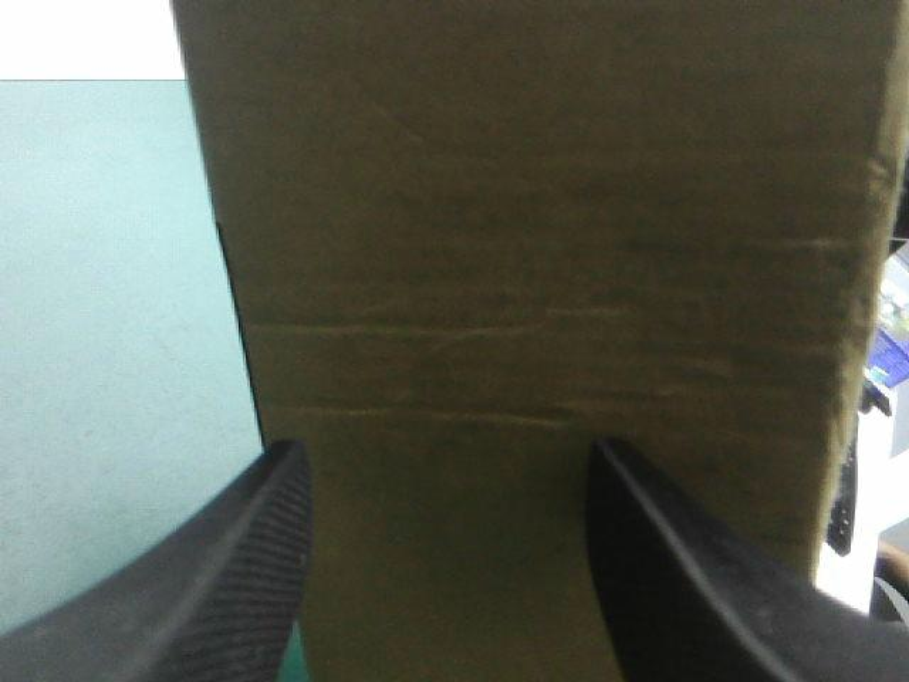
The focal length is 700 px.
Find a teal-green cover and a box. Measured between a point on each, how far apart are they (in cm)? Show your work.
Teal-green cover: pixel (101, 355), depth: about 45.1 cm
Box: pixel (540, 215), depth: about 11.2 cm
Difference in the image plane: about 24.0 cm
Depth difference = 45.1 - 11.2 = 33.9 cm
Total distance = sqrt(difference in the image plane^2 + depth difference^2) = sqrt(24.0^2 + 33.9^2) = 41.5 cm
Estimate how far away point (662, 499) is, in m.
0.094
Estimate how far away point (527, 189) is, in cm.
11.1
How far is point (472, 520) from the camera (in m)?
0.136
